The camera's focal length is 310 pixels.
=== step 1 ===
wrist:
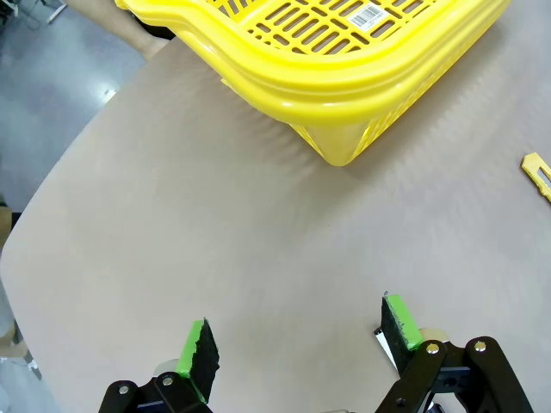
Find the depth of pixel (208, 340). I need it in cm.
12.0
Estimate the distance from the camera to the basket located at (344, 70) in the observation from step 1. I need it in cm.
12.6
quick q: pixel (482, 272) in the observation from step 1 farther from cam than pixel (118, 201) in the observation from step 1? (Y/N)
N.
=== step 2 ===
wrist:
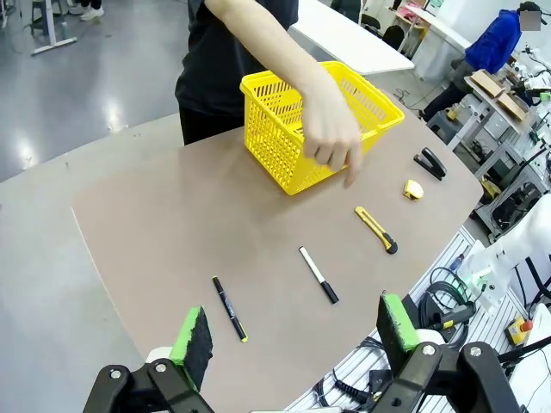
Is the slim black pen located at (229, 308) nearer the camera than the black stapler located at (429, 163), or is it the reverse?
slim black pen
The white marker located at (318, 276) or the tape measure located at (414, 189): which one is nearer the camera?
white marker
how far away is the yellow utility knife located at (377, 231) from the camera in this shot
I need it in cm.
72.6
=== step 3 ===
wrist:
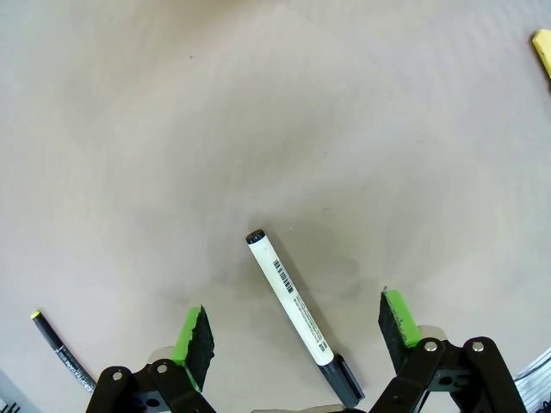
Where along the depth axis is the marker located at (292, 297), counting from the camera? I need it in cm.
15.8
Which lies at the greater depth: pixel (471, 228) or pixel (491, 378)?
pixel (471, 228)
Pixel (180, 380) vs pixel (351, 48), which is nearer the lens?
pixel (180, 380)
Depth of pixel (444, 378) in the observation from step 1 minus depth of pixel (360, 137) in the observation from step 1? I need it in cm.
-11.2
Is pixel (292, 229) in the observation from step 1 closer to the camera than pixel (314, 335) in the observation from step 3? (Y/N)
N.
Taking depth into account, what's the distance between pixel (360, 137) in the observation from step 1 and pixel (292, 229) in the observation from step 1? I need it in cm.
9.3
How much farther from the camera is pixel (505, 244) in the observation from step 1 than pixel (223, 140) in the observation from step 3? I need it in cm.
6.7
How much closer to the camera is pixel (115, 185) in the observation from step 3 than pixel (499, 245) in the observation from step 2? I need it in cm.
66.8
